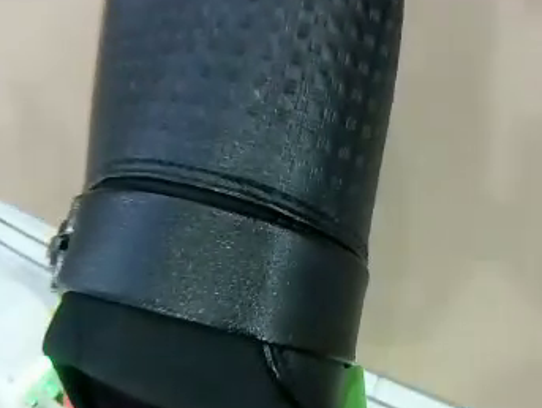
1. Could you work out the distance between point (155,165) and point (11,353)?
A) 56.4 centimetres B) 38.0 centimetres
A
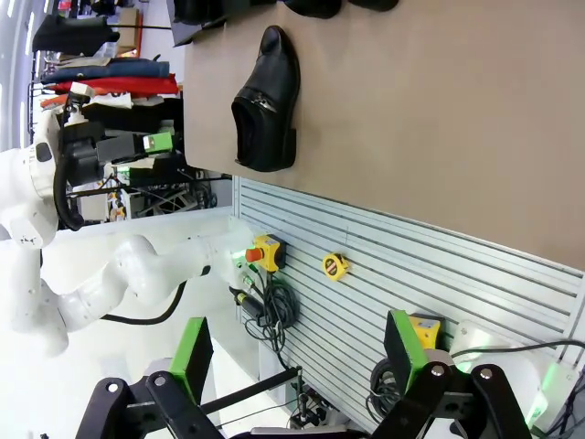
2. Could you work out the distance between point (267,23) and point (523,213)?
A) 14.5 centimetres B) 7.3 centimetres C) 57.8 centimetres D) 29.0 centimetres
C
